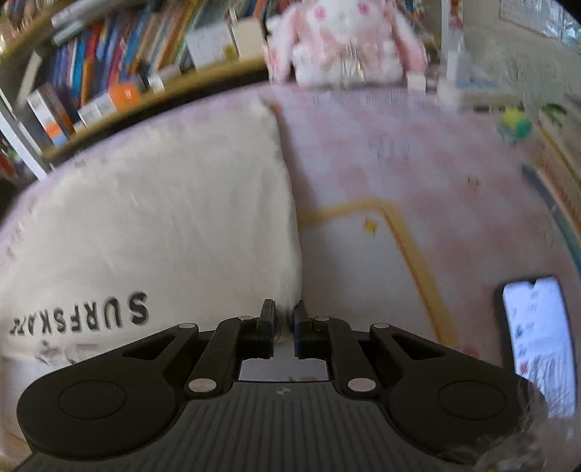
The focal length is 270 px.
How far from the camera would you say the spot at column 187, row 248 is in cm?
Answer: 22.3 centimeters
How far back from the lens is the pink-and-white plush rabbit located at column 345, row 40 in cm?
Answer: 28.3 centimeters
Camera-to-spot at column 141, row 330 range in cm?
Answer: 18.8 centimeters
